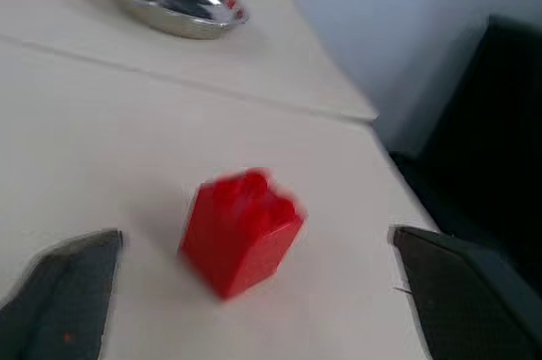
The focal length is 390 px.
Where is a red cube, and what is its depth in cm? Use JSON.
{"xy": [241, 230], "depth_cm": 14.9}
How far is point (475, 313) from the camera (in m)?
0.069
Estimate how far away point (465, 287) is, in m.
0.072
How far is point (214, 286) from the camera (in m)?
0.170
